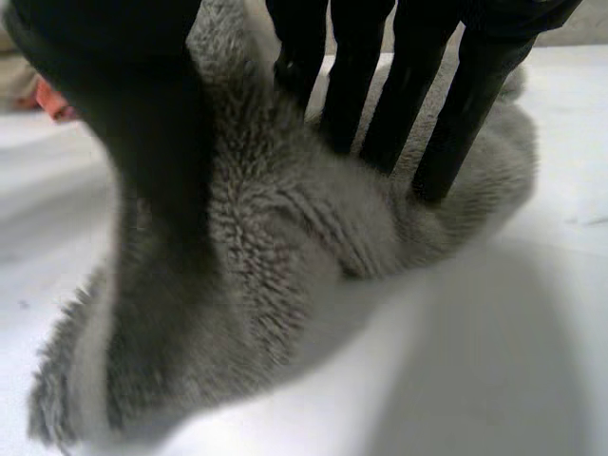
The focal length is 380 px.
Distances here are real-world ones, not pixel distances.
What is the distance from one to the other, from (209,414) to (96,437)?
0.032 metres

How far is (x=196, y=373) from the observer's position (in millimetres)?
109

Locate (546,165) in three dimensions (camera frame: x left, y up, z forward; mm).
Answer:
(-144, 35, 217)

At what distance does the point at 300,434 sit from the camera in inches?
4.00

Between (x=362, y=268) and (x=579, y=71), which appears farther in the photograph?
(x=579, y=71)

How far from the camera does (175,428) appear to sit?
102mm

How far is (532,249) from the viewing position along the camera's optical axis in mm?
156

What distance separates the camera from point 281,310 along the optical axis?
11.6 centimetres

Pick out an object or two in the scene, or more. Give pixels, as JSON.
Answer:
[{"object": "towel", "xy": [285, 257]}]

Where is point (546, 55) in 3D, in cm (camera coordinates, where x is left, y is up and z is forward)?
(-32.6, 22.5, 49.2)

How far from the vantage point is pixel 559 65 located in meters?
0.431

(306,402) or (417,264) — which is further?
(417,264)

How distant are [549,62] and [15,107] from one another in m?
0.741

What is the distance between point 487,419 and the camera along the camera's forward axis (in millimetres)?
98

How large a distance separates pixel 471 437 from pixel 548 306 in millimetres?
60

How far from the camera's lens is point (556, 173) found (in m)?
0.209

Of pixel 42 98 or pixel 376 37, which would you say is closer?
pixel 376 37

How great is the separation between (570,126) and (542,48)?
0.370 metres
